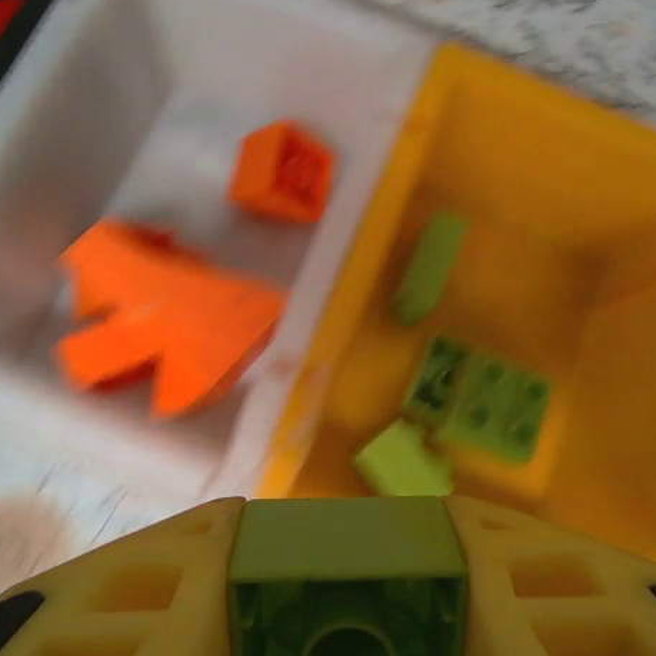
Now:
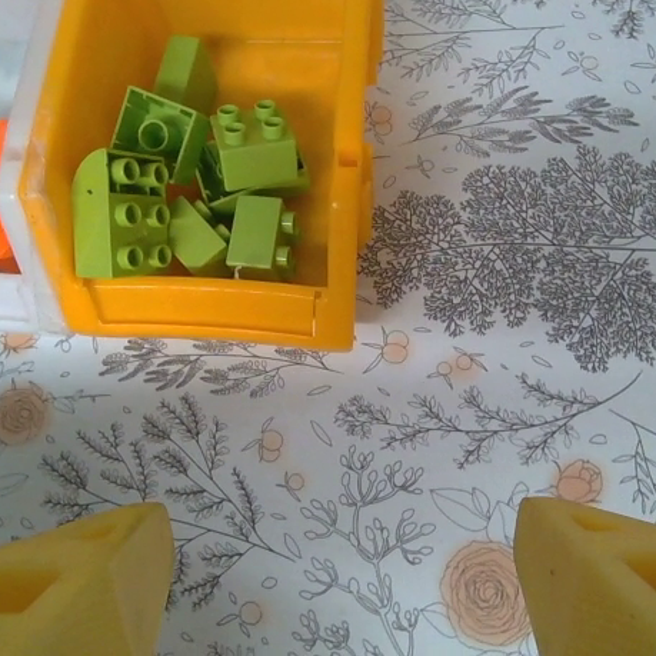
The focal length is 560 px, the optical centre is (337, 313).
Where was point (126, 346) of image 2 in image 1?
hidden
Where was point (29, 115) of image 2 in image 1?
[312, 318]
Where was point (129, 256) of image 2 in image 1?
hidden
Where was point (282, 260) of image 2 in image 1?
hidden
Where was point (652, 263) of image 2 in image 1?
out of view
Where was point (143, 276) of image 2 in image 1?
hidden
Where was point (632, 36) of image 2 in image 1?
out of view
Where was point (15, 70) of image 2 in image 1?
[214, 140]
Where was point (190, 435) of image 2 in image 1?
out of view
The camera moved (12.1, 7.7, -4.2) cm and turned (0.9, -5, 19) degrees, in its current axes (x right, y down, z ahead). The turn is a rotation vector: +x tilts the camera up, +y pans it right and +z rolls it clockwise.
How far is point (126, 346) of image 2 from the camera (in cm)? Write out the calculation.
Match in image 1: hidden, so can't triangulate
Estimated depth ≈ 26.1 cm
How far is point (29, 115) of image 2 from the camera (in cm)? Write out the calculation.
Match in image 1: (312, 318)
Lens distortion: small
Corrected for the turn = (312, 318) rotated by (-0.9, 5, -19) degrees = (364, 326)
Parallax in x = 364 - 29 = 335 px
Pixels from centre = 364 - 337 = 27 px
Depth = (focal length · move right - pixels from centre · move ahead) / parallax = (560 · 12.1 - 27 · (-4.2)) / 335 = (6776 - (-113.4)) / 335 = 6889.4 / 335 = 20.6 cm
